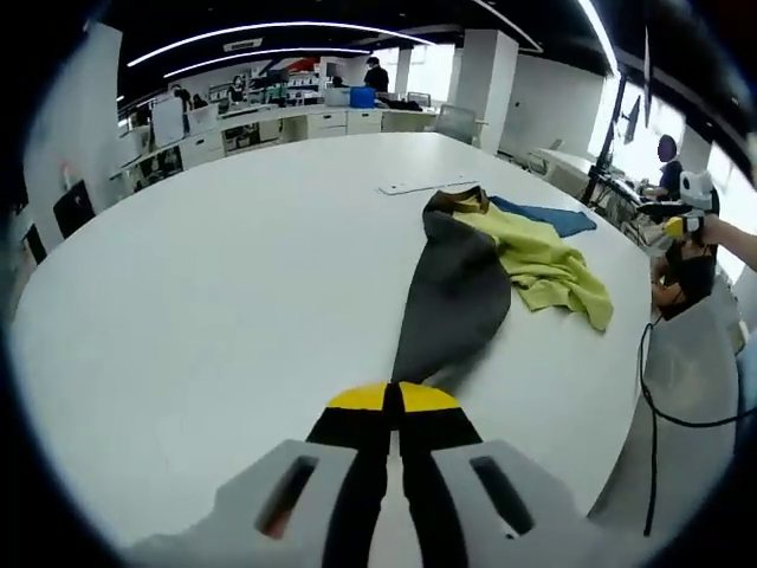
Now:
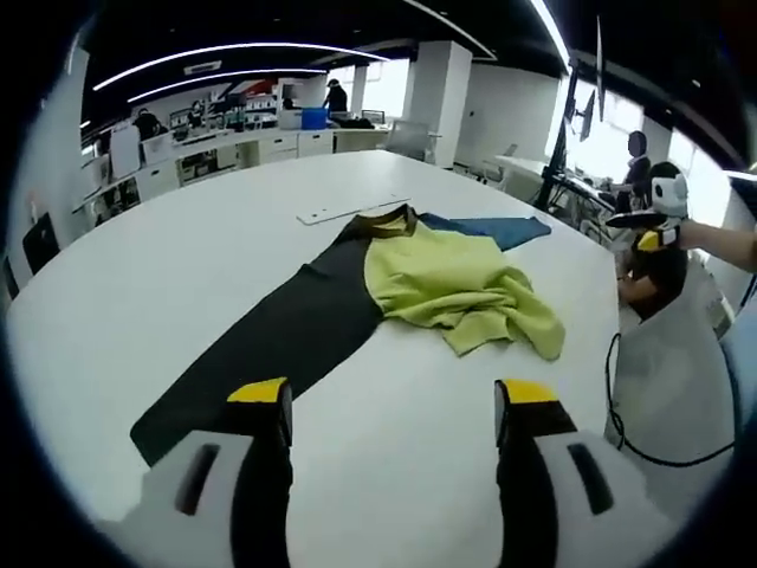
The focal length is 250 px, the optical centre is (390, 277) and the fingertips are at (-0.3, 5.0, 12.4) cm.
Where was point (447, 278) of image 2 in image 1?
[521, 251]
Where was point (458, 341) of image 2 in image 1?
[531, 299]
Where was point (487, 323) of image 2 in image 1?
[554, 291]
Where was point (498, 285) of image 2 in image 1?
[563, 263]
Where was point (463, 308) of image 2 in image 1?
[535, 275]
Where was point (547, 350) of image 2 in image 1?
[597, 323]
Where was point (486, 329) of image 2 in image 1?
[553, 296]
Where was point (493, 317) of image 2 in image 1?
[559, 287]
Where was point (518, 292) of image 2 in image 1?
[580, 271]
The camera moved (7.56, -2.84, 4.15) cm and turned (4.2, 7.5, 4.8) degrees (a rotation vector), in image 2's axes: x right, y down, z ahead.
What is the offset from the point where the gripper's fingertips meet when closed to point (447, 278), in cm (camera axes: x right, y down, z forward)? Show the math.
Same point in image 1: (521, 251)
Lens distortion: too large to triangulate
Estimated depth ≈ 30.3 cm
Right of the camera ≈ 7.1 cm
Down from the camera ≈ 0.2 cm
Offset = (right, down, depth) − fingertips = (7.1, 0.2, 30.3) − (-0.3, 5.0, 12.4) = (7.4, -4.8, 17.9) cm
Between the fingers? no
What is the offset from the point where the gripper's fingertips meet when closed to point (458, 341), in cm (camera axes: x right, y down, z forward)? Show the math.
Same point in image 1: (531, 299)
Lens distortion: too large to triangulate
Estimated depth ≈ 26.6 cm
Right of the camera ≈ 7.7 cm
Down from the camera ≈ 7.1 cm
Offset = (right, down, depth) − fingertips = (7.7, 7.1, 26.6) − (-0.3, 5.0, 12.4) = (8.0, 2.1, 14.2) cm
Between the fingers? no
